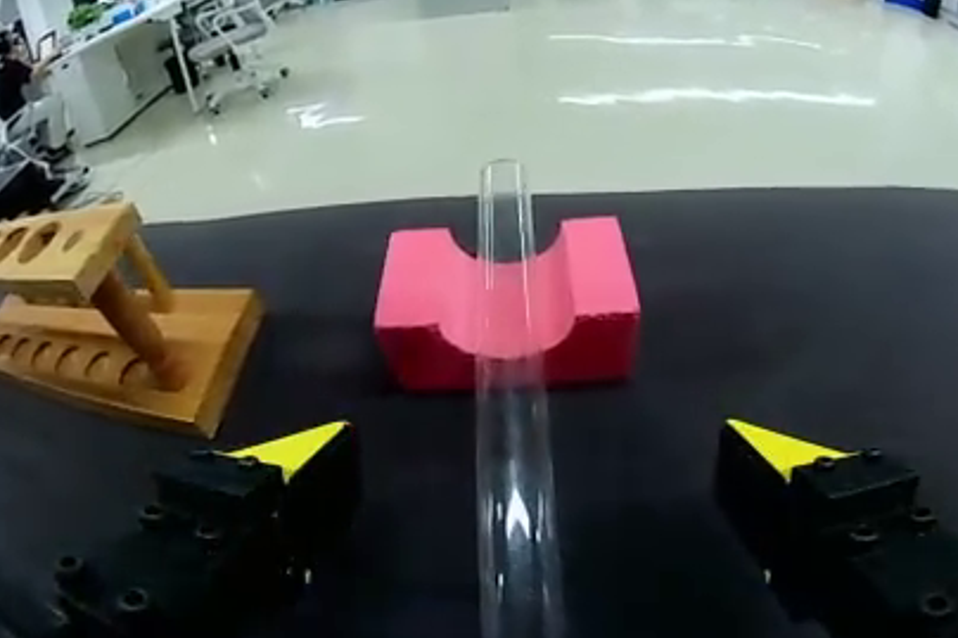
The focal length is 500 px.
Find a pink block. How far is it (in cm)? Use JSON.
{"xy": [586, 307], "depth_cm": 14.6}
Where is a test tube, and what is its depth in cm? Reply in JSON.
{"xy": [518, 501], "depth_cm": 13.2}
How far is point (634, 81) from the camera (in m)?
2.389
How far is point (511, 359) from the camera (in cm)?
15.4
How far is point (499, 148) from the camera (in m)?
1.920
